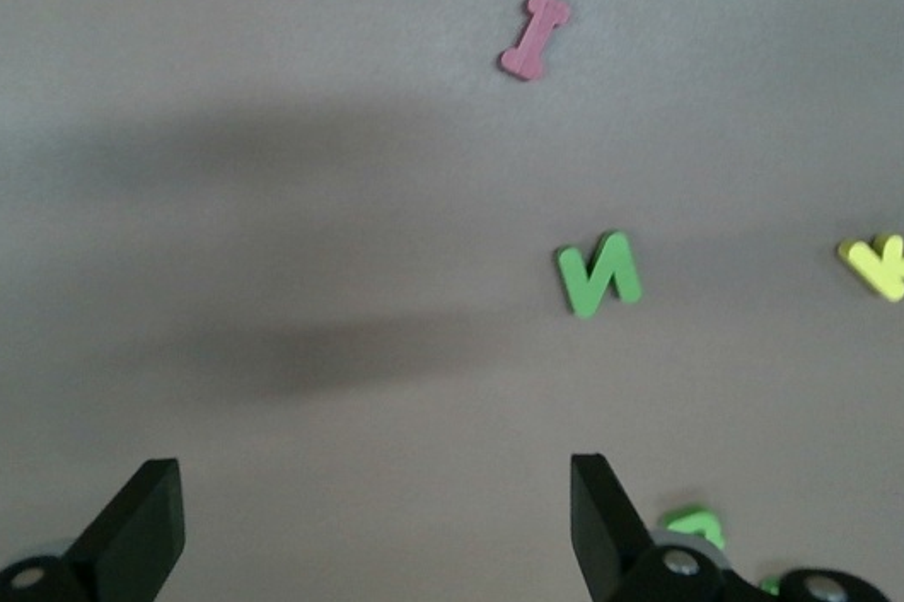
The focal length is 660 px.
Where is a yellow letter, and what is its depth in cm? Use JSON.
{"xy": [884, 266], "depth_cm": 27.8}
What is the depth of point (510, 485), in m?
0.303
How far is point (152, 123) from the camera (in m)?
0.267
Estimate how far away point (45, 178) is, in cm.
27.0
